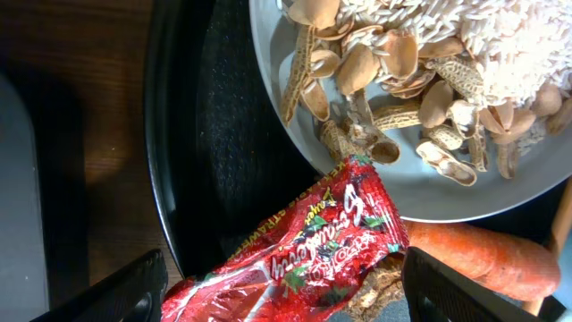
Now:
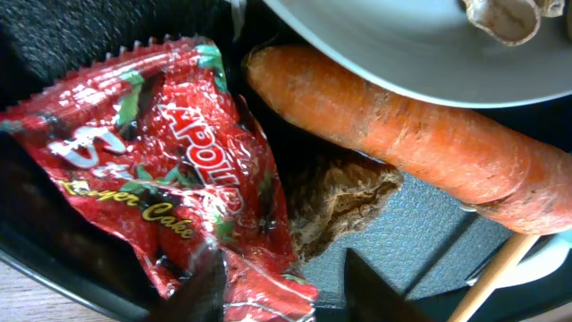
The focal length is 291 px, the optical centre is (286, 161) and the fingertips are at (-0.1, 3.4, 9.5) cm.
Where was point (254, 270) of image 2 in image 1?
out of view
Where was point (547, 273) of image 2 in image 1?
out of view
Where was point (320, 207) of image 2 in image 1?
[372, 282]
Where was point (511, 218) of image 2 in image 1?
[498, 287]
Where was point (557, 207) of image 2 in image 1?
[524, 278]
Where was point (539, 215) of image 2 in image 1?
[515, 284]
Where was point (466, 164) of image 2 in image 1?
[453, 253]
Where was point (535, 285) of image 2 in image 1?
out of view
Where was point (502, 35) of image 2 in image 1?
[461, 180]
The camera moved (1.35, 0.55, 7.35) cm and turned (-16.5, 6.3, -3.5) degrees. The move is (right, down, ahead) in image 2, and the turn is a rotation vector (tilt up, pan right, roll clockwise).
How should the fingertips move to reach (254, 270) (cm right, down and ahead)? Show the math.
Match in image 1: out of view, so can't triangulate
Depth by eye ~ 8.7 cm
Right of the camera = (x - centre x) * depth / focal length = (254 - 286) * 8.7 / 291 = -1.0 cm
Down from the camera = (y - centre y) * depth / focal length = (270 - 161) * 8.7 / 291 = 3.3 cm
From the fingertips = (right, down, depth) - fingertips = (-1.0, 3.3, 8.7) - (-0.1, 3.4, 9.5) = (-0.9, -0.1, -0.8) cm
Between the fingers? yes
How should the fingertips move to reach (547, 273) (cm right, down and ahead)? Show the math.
Match in image 1: out of view, so can't triangulate
Depth by eye ~ 16.4 cm
Right of the camera ~ 14.9 cm
Down from the camera ~ 6.4 cm
From the fingertips = (right, down, depth) - fingertips = (14.9, 6.4, 16.4) - (-0.1, 3.4, 9.5) = (15.0, 3.0, 6.9) cm
Between the fingers? no
